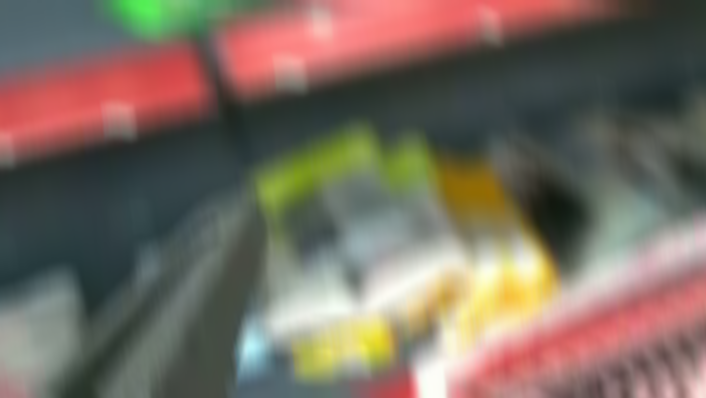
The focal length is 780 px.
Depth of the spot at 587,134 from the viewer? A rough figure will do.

99 cm.

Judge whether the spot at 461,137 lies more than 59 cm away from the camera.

Yes.

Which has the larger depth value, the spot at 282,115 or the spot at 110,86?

The spot at 282,115.

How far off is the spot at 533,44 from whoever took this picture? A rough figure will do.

95 cm.

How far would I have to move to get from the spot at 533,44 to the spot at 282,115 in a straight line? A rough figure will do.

32 cm.

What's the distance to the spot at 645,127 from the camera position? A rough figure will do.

99 cm.

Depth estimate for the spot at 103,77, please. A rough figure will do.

53 cm.

